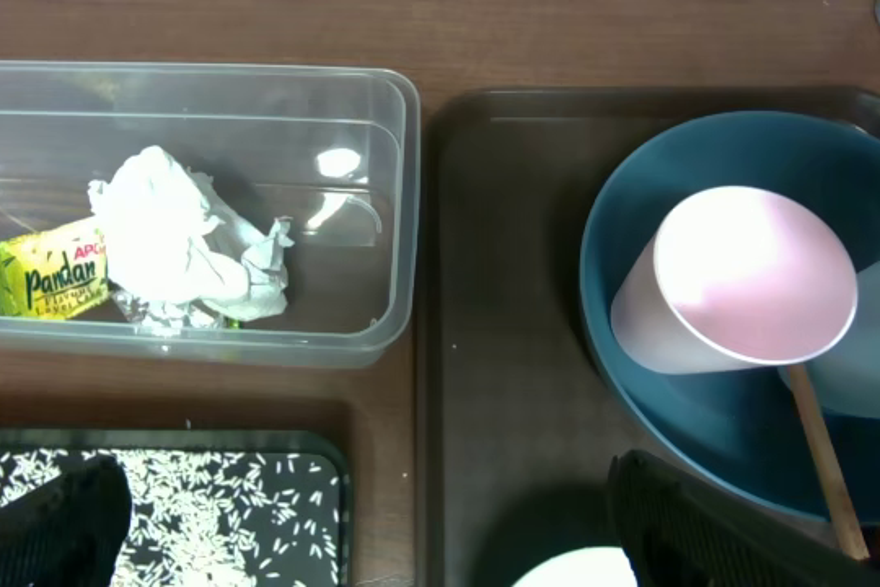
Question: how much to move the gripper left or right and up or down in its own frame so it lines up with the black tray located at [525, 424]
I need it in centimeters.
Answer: Right by 8.6 centimeters and down by 11.3 centimeters

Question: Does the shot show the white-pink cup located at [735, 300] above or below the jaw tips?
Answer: Above

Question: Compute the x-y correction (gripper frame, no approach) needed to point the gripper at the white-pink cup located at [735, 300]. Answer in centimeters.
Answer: Right by 16.9 centimeters and down by 3.5 centimeters

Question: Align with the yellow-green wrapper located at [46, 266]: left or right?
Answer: Left

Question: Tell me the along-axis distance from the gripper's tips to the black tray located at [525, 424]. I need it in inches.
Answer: 5.9 inches

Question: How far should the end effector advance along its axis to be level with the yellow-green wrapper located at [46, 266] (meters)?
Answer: 0.212 meters

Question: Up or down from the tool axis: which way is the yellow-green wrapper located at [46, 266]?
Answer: Down

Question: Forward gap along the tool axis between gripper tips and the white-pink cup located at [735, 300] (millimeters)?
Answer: 143 millimeters

